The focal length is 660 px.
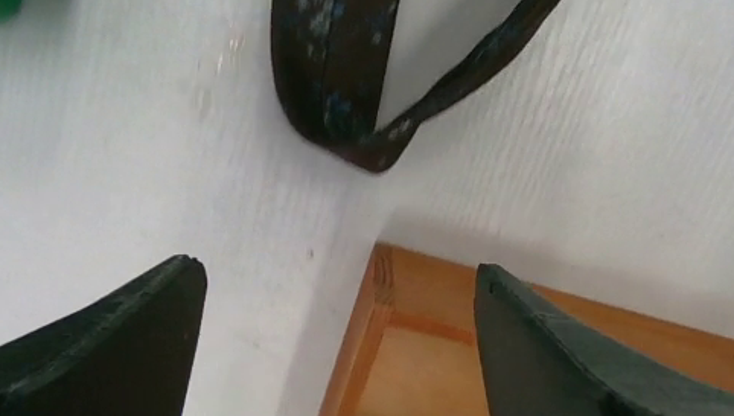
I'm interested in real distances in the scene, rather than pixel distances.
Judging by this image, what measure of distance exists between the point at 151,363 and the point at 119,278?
16.2 cm

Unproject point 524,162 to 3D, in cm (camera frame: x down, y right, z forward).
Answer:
(-1.7, 5.8, 24.2)

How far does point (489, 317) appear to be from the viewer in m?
0.133

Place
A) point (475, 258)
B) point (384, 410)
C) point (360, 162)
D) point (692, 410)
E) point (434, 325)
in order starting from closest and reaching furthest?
point (692, 410)
point (434, 325)
point (360, 162)
point (475, 258)
point (384, 410)

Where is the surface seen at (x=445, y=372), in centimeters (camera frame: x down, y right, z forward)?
(6.8, 3.2, 27.3)

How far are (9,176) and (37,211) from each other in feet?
0.054

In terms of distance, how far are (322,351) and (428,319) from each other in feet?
0.246

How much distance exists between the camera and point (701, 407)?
0.070 meters

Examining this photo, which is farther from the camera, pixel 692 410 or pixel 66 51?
pixel 66 51

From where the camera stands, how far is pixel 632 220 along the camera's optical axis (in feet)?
0.820

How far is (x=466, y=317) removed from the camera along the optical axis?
0.222 metres

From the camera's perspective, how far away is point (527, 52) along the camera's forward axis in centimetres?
22.8

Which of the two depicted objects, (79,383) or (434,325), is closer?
(79,383)

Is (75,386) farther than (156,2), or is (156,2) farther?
(156,2)

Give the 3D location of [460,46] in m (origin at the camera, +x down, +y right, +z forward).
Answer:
(-0.056, 0.032, 0.228)

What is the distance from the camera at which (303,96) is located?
23.0 cm

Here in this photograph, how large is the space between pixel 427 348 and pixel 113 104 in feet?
0.503

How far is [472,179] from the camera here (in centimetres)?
24.5

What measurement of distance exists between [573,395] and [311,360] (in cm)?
20.5

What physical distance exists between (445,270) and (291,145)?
0.242ft

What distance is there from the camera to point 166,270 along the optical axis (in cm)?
13.2

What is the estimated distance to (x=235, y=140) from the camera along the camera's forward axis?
242 mm

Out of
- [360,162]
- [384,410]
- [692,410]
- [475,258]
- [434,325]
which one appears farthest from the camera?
[384,410]
